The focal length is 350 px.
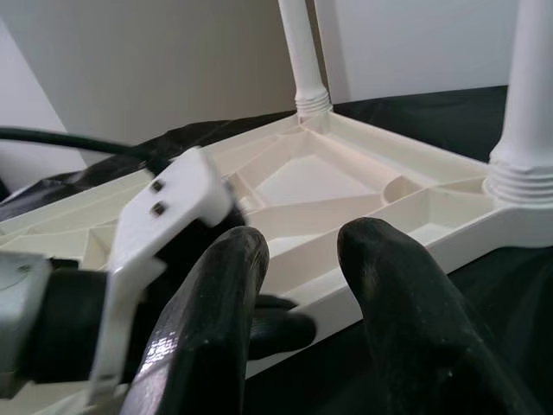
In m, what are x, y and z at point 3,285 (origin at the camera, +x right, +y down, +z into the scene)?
(-0.100, 0.031, 0.126)

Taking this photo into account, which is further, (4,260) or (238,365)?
(4,260)

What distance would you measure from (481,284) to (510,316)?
21mm

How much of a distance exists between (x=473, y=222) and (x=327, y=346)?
105mm

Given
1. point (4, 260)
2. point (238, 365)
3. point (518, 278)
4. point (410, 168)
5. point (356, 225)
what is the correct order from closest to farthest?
point (238, 365), point (356, 225), point (4, 260), point (518, 278), point (410, 168)

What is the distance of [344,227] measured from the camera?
0.098 m

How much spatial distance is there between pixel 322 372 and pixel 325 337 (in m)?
0.018

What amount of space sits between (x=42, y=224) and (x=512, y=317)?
407 millimetres

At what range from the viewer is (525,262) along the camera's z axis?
0.632 ft

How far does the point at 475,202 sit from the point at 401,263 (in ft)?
0.592

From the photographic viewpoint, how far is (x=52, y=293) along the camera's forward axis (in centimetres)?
13.2

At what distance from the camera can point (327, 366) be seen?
166 millimetres

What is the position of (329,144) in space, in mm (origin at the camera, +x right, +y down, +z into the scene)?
(61, -65, 397)

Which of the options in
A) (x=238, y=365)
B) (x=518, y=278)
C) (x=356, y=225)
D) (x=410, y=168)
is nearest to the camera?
(x=238, y=365)

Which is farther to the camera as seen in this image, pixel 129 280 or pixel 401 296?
pixel 129 280

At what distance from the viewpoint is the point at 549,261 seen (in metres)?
0.190

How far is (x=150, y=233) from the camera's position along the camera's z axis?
12.6cm

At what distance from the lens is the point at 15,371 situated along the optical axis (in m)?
0.124

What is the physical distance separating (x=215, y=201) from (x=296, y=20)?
1.329 feet

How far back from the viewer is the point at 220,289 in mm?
66

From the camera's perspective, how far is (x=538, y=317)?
0.541 ft

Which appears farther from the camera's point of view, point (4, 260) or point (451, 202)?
point (451, 202)

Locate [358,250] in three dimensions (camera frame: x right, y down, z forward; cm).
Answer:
(2.0, 1.2, 8.5)
